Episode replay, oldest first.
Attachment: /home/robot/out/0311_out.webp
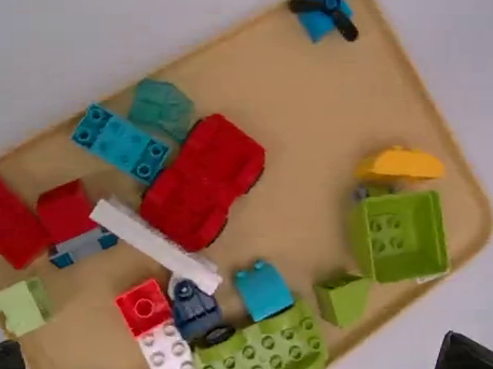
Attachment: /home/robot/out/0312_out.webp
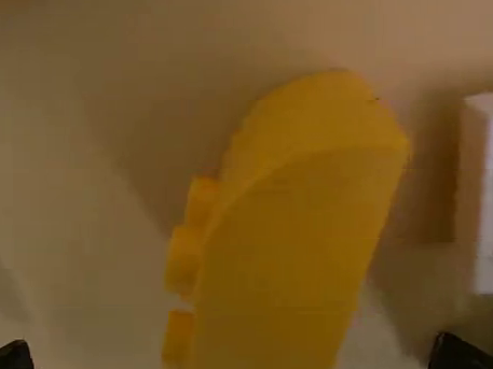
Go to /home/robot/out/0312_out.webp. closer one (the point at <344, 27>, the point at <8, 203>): the point at <344, 27>
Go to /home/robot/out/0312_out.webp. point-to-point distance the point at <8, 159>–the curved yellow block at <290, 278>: 6.3 cm
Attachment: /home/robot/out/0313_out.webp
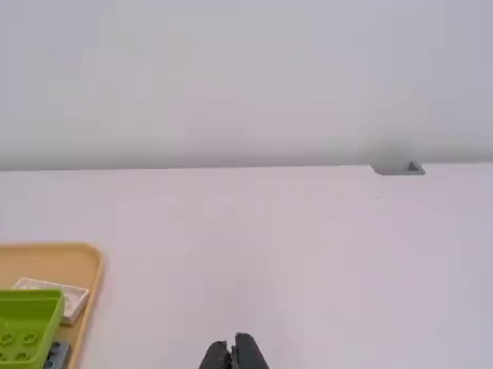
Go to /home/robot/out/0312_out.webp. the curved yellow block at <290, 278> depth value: 5.2 cm
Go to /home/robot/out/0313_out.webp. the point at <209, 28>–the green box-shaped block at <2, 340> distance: 39.5 cm
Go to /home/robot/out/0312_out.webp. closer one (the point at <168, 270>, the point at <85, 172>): the point at <168, 270>
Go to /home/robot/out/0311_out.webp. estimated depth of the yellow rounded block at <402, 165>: 33.9 cm
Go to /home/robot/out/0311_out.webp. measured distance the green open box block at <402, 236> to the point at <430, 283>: 6.4 cm
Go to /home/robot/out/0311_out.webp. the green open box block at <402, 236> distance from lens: 33.7 cm
